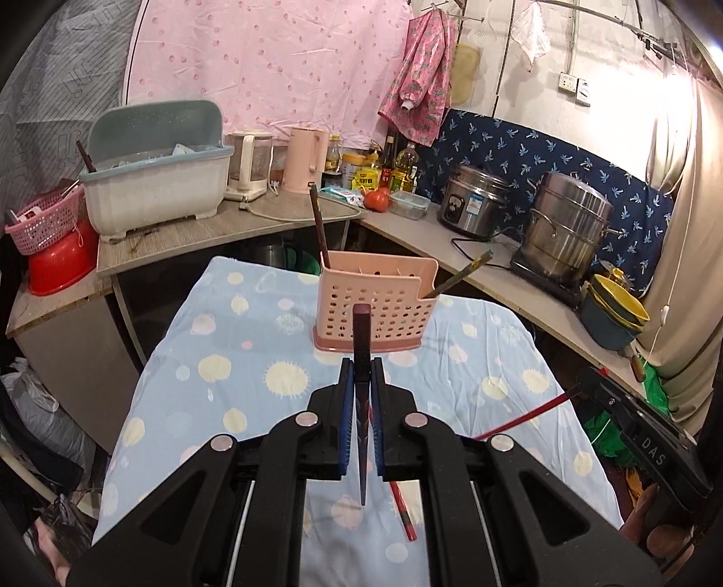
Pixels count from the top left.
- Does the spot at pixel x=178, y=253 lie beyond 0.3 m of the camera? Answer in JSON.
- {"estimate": true}
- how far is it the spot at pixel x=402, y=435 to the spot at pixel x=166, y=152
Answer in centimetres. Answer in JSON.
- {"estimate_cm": 90.6}
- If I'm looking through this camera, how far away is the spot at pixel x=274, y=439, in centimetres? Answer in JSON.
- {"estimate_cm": 6.2}
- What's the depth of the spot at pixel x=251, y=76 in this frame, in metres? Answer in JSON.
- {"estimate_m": 0.667}
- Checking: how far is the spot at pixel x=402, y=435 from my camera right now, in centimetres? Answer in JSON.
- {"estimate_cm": 7.0}
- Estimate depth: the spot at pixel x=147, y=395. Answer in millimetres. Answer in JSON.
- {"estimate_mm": 279}
